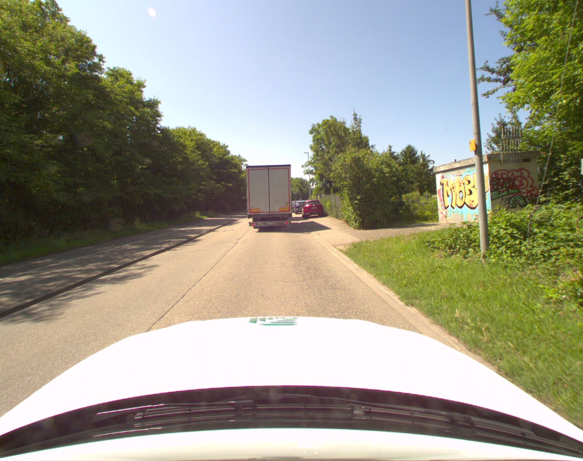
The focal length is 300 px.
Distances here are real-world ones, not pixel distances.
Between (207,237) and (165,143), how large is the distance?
15680mm

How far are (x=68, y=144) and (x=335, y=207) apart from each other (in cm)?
1756

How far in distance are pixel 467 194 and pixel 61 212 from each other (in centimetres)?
2060

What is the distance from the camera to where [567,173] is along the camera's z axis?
12.1 m

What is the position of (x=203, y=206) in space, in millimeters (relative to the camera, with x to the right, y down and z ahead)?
(-14150, -3764, 46455)

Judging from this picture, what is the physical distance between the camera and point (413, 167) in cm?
6316

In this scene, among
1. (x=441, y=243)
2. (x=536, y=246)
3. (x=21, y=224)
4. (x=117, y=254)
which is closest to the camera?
(x=536, y=246)

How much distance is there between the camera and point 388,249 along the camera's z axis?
8.38 meters

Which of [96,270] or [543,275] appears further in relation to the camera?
[96,270]

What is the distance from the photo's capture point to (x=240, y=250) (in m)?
9.98

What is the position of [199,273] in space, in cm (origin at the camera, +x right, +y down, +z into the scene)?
(-221, 99, 707)

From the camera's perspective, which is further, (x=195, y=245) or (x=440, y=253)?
(x=195, y=245)

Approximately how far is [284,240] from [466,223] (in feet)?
23.3

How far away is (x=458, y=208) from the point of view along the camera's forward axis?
523 inches

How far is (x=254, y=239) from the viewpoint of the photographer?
13442mm

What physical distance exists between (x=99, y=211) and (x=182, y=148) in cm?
1060

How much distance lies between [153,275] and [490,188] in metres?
11.5

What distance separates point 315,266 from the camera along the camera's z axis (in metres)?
7.59

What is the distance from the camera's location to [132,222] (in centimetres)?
2363

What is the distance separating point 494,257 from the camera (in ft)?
17.5

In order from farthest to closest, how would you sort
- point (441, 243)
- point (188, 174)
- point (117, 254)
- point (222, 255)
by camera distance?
point (188, 174) > point (117, 254) > point (222, 255) > point (441, 243)

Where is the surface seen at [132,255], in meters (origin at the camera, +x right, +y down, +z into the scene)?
(-5.82, 0.89, 10.61)

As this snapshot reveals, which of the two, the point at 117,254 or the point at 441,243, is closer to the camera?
the point at 441,243
